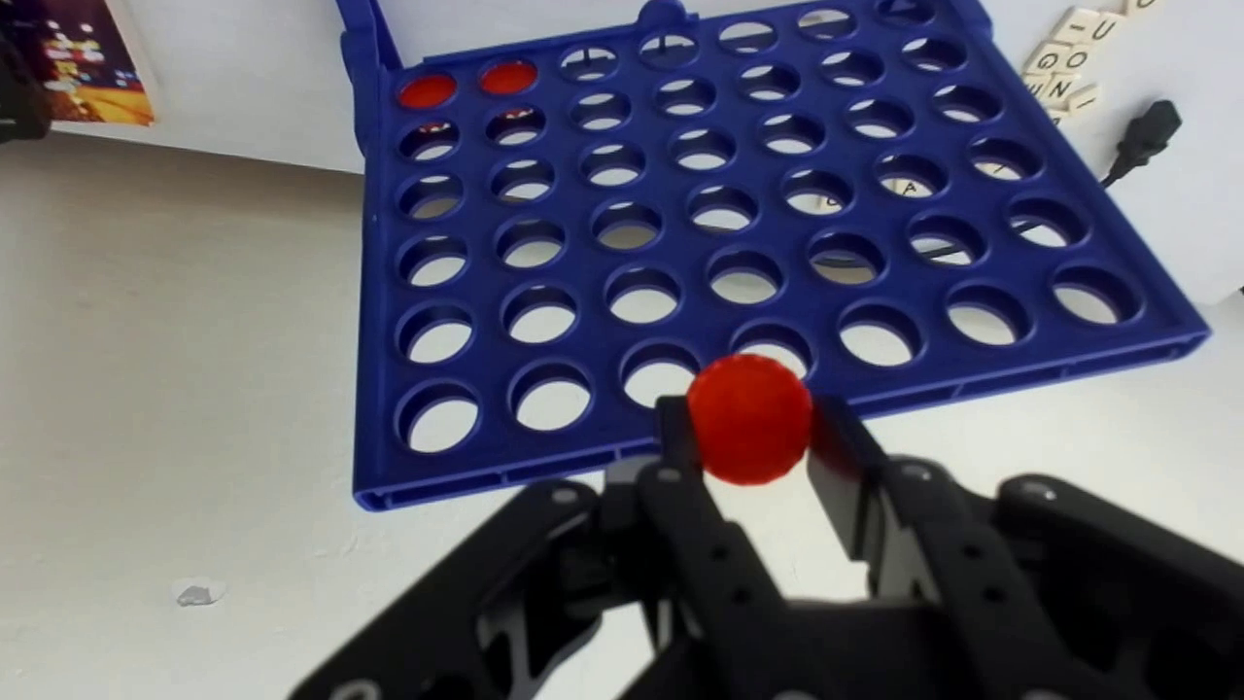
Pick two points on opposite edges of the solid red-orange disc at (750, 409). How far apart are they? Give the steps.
Actual size ≈ 3.0 cm
Endpoints: (737, 354), (769, 482)
Size in the image = √((769 - 737)² + (482 - 354)²) = 132 px
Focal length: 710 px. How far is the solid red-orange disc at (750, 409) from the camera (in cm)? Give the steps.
Distance = focal length × actual size / size in the image = 710 × 3.0 / 132 = 16.1 cm
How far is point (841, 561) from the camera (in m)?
0.458
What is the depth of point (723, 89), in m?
0.283
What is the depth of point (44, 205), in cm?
38.5
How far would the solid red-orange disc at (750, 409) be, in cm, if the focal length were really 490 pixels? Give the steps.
Distance = focal length × actual size / size in the image = 490 × 3.0 / 132 = 11.1 cm
